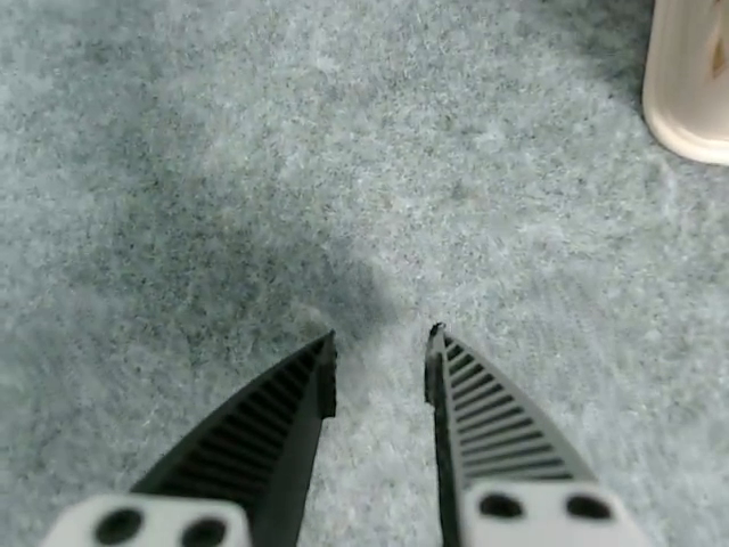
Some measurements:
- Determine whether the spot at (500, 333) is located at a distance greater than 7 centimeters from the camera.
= Yes.
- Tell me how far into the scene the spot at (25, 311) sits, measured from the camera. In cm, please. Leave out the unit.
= 17.2
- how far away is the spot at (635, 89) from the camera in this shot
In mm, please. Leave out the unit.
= 149
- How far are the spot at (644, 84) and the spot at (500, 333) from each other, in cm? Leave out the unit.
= 8.3
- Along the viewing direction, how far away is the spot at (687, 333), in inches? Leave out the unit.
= 5.6
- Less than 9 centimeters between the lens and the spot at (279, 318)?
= No.
